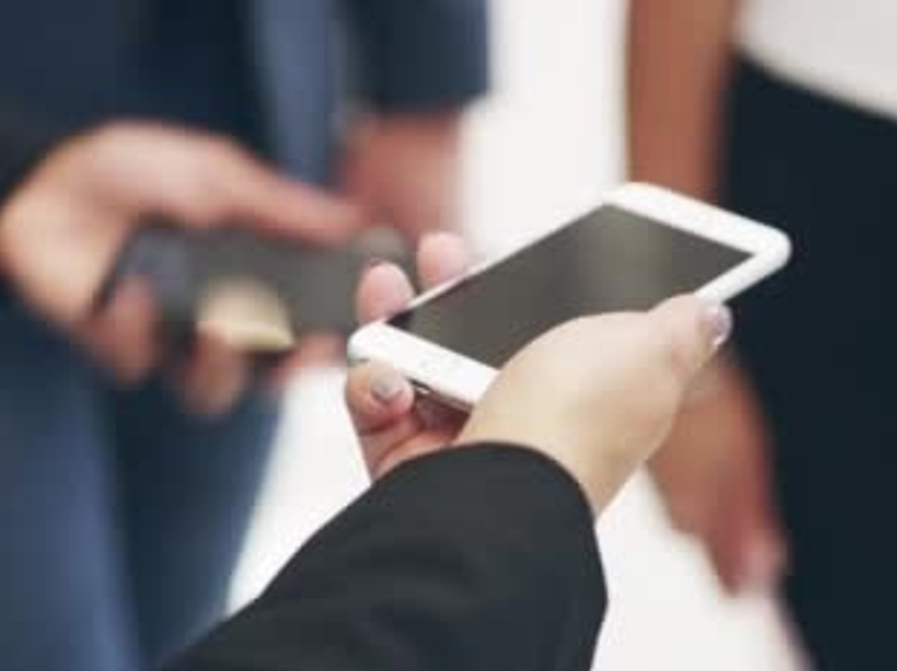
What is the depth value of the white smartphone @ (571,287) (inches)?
31.1 inches.
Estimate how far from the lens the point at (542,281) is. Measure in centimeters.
79.0 centimeters.
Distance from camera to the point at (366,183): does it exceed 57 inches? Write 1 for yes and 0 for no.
0
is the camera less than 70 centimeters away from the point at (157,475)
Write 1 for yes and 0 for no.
0
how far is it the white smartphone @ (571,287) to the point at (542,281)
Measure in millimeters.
9 millimeters.
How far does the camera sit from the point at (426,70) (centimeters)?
101.8 centimeters.
